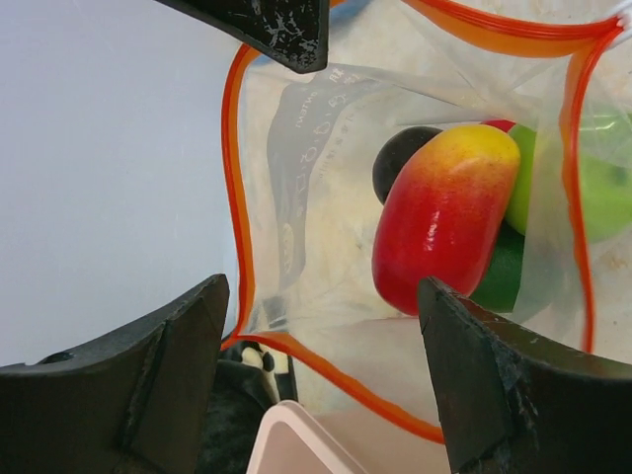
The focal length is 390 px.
Question: Please report the distance between the lens and the point at (297, 249). Round it.
Answer: 0.51 metres

Question: For this image, determine the depth of the point at (87, 130). Round it.
Answer: 0.53 metres

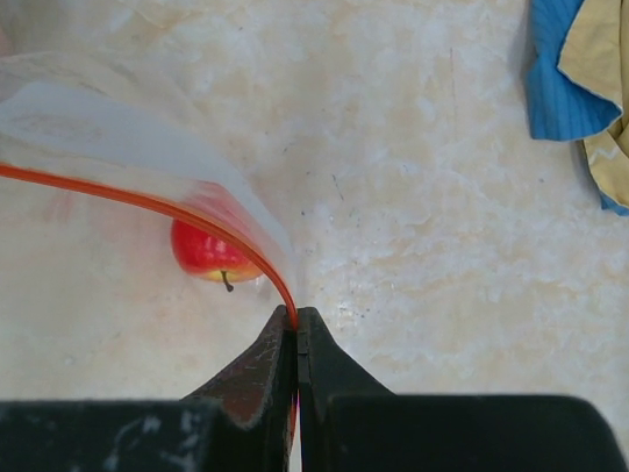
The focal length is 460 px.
Question: Please report the distance between the lens and the point at (606, 28). Round it.
Answer: 0.42 metres

Question: For this image, determine the depth of the point at (559, 390). Round it.
Answer: 0.46 metres

